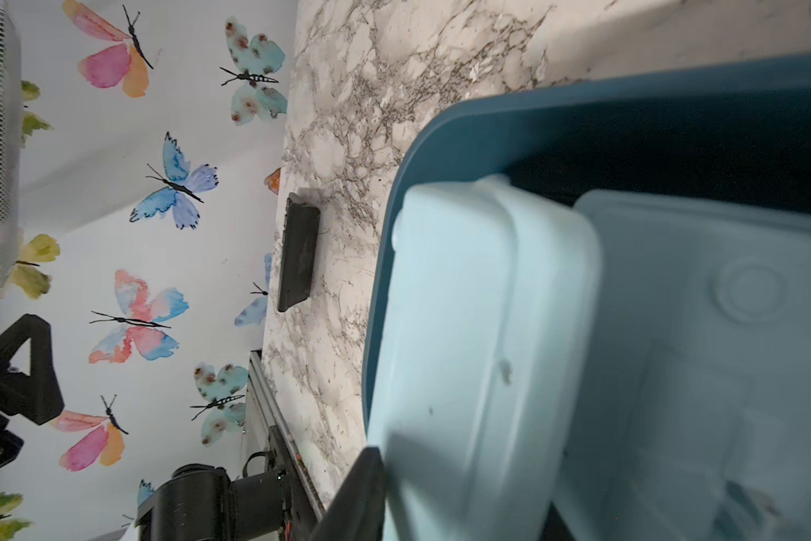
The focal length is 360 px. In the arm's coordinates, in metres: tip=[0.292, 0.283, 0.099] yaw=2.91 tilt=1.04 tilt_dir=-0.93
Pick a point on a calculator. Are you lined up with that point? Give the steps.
Calculator: at (299, 253)
Going straight down, the gripper lands at: (431, 470)
Error right in the picture ≈ -0.345 m
Error up in the picture ≈ 0.099 m
Picture right, in the arm's axes = (cos(yaw), sin(yaw)) = (cos(2.91), sin(2.91)) = (-0.973, 0.230)
Picture up, in the arm's axes = (-sin(yaw), cos(yaw)) = (-0.230, -0.973)
Move = error right * picture right + error up * picture up = -0.345 * (-0.973, 0.230) + 0.099 * (-0.230, -0.973) = (0.313, -0.176) m
New position = tip + move = (0.292, 0.283) + (0.313, -0.176) = (0.605, 0.107) m
Length of the move = sqrt(0.313^2 + (-0.176)^2) = 0.359 m
Lined up (within 0.02 m)? 0.359 >= 0.02, so no
